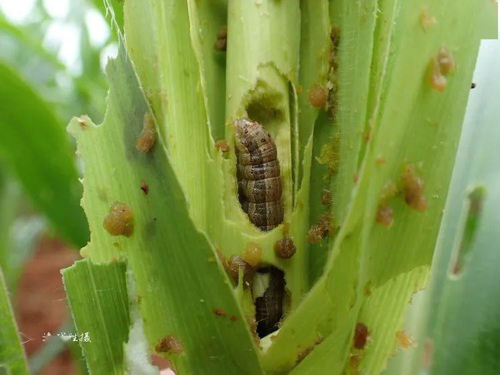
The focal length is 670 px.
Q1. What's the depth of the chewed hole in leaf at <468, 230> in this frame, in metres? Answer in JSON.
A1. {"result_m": 0.105}

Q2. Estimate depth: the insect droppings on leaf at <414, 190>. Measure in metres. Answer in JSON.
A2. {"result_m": 0.093}

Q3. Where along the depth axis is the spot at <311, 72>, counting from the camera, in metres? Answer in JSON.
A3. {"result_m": 0.108}

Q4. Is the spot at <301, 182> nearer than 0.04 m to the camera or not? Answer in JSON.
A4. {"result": false}

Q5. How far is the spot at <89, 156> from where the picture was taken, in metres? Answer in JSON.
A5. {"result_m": 0.103}

